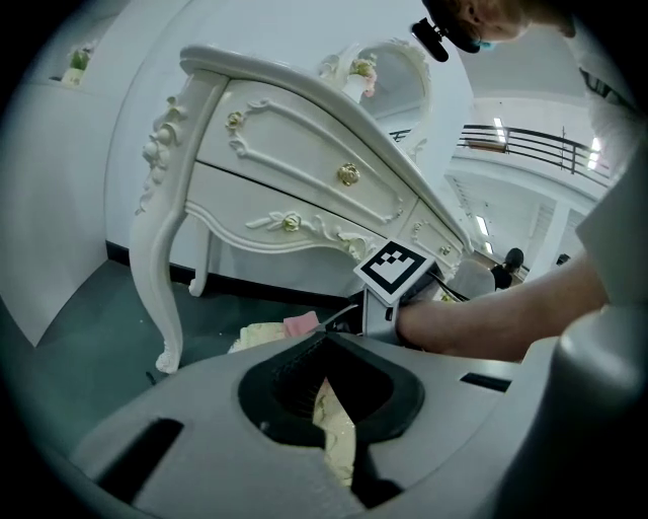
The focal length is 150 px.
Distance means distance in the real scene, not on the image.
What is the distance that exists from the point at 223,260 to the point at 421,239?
78.3cm

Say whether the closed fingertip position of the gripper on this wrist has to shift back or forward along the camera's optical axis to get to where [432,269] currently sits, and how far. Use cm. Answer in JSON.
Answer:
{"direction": "forward", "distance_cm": 2.2}

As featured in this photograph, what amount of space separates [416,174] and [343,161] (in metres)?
0.158

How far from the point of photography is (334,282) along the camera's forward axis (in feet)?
3.076

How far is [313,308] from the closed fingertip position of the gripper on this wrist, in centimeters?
87.4

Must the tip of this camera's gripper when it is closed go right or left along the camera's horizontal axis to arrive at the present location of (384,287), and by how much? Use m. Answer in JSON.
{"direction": "right", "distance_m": 0.049}

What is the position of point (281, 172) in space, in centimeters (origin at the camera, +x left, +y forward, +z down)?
(5.3, 17.4, -10.8)

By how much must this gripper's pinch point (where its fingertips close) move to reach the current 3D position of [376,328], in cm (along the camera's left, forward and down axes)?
(-3.7, 1.2, 0.8)

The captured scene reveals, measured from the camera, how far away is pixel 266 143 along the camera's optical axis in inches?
5.85

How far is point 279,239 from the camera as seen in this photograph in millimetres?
223

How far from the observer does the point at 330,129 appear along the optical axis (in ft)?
0.539

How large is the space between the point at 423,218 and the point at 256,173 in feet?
1.216

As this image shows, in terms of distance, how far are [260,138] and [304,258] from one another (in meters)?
0.656

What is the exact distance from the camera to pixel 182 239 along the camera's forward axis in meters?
0.523

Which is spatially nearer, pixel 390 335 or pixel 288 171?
pixel 390 335

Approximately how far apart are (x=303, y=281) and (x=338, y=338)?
77.5 cm

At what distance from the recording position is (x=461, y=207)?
335.0 centimetres

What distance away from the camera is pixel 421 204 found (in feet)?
1.024

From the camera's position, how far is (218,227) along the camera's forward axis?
18.4 cm

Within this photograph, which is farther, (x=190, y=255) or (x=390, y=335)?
(x=190, y=255)

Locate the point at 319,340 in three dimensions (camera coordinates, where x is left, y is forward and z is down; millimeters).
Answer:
(3, 94, 54)

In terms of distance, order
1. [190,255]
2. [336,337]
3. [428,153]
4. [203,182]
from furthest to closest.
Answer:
[428,153] > [190,255] > [203,182] > [336,337]

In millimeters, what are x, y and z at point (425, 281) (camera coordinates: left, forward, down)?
(-104, 139, 24)

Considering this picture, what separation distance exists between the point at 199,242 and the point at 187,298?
31.0cm

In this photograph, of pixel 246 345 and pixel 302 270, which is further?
pixel 302 270

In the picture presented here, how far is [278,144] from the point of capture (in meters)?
0.154

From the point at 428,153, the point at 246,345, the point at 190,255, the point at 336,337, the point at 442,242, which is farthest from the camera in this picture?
the point at 428,153
